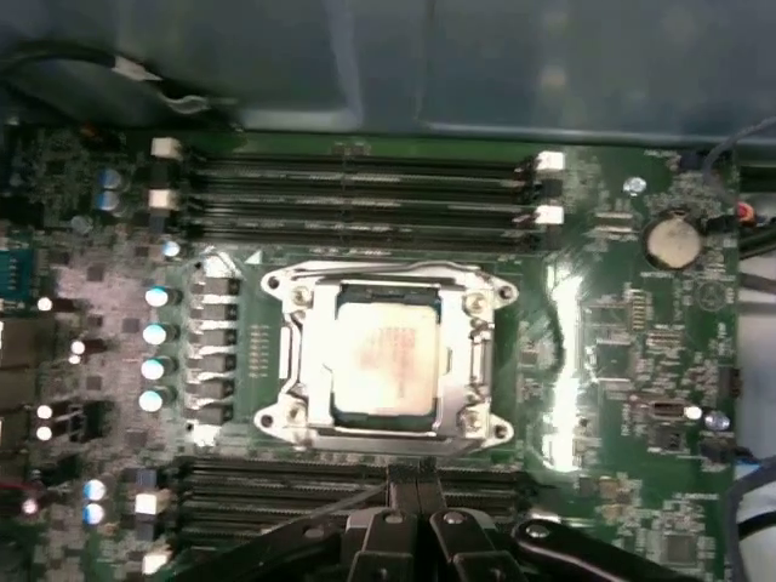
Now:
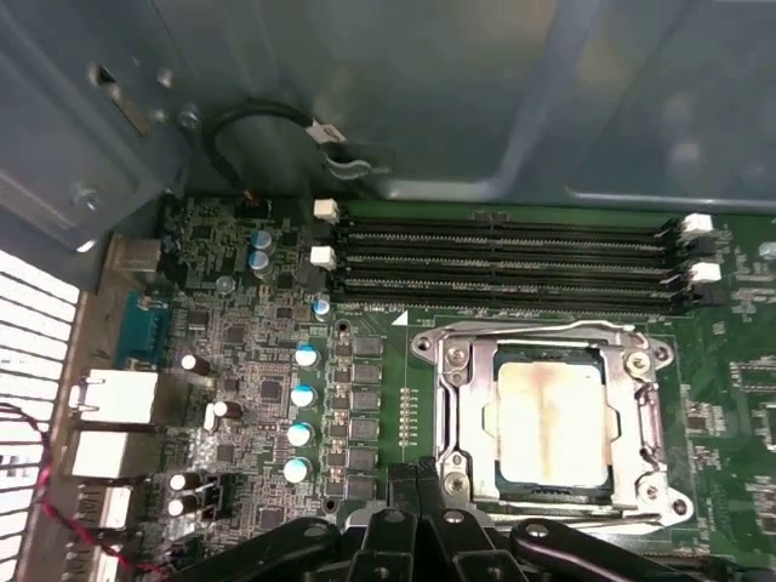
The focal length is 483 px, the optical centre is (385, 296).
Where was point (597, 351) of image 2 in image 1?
[437, 291]
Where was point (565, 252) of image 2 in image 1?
[421, 188]
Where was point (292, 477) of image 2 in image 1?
[148, 406]
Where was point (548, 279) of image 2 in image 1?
[401, 217]
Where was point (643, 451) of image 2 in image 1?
[470, 385]
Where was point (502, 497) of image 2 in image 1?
[336, 424]
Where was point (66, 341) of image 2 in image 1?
out of view
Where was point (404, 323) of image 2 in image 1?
[257, 261]
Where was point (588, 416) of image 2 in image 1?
[420, 354]
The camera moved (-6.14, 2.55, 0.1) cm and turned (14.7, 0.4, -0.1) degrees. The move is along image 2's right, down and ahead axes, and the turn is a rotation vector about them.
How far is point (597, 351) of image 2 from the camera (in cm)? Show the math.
In image 1: (437, 291)
Lens distortion: small
Without the rotation = (437, 291) rotated by (-14.7, -0.4, 0.1) degrees = (435, 417)
Parallax in x = 435 - 597 = -162 px
Pixels from centre = 435 - 385 = 50 px
Depth = (focal length * move right - pixels from centre * move ahead) / parallax = (483 * (-6.14) - 50 * 0.1) / (-162) = (-2965.62 - 5) / (-162) = -2970.62 / (-162) = 18.3 cm
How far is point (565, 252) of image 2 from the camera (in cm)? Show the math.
In image 1: (421, 188)
Lens distortion: small
Without the rotation = (421, 188) rotated by (-14.7, -0.4, 0.1) degrees = (417, 314)
Parallax in x = 417 - 565 = -148 px
Pixels from centre = 417 - 385 = 32 px
Depth = (focal length * move right - pixels from centre * move ahead) / parallax = (483 * (-6.14) - 32 * 0.1) / (-148) = (-2965.62 - 3.2) / (-148) = -2968.82 / (-148) = 20.1 cm
